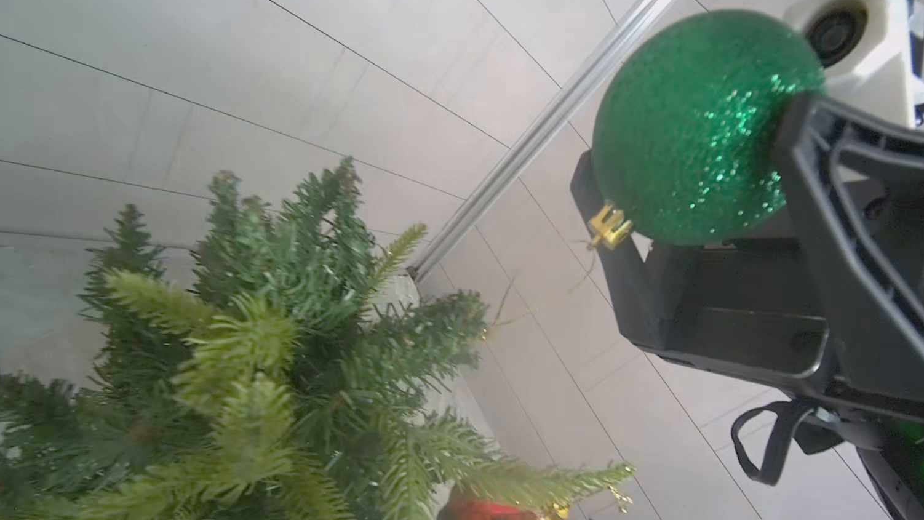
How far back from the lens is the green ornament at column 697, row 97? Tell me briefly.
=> The distance from the camera to the green ornament at column 697, row 97 is 9.7cm.
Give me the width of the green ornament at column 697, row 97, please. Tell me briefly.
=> The estimated width of the green ornament at column 697, row 97 is 4.2cm.
